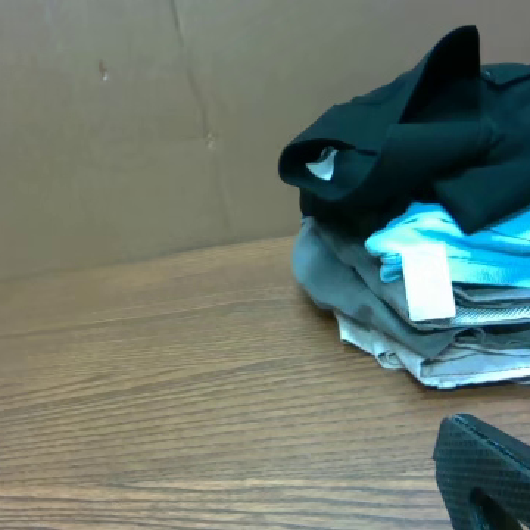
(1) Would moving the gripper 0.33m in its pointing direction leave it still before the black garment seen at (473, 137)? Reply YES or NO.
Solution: NO
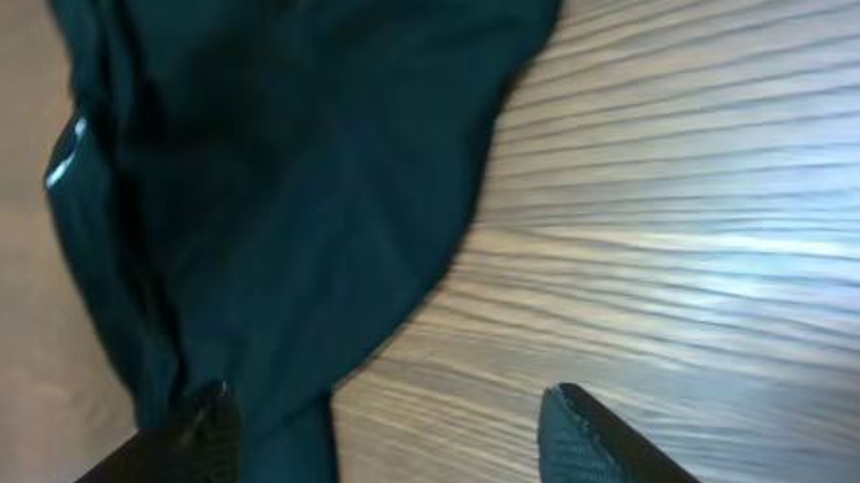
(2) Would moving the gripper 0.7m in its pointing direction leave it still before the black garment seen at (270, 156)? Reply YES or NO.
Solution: NO
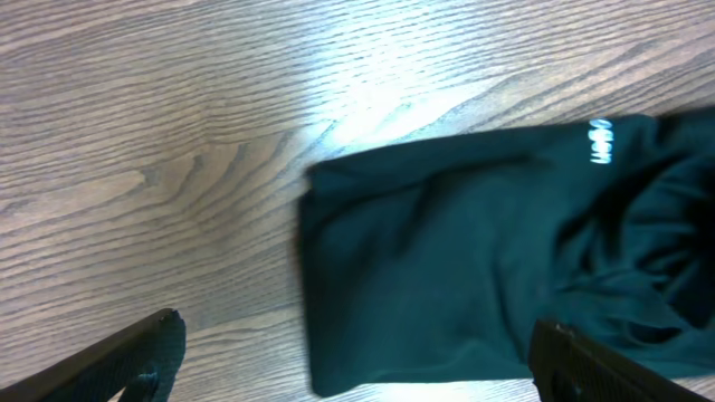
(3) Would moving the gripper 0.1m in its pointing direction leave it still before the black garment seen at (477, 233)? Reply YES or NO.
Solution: YES
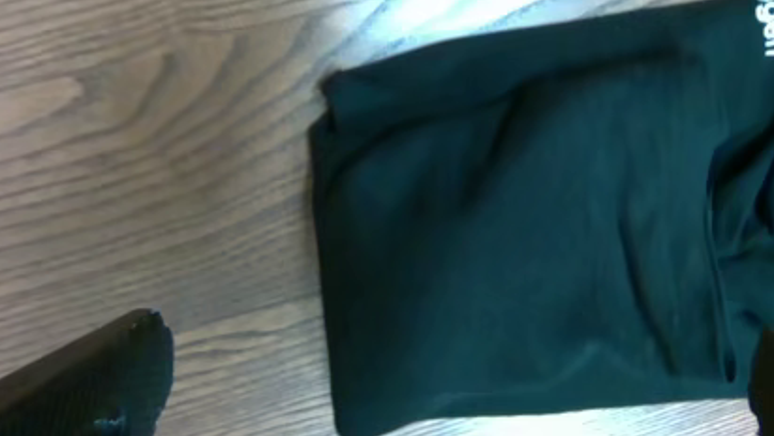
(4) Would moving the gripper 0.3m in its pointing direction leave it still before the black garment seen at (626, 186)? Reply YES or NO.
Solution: NO
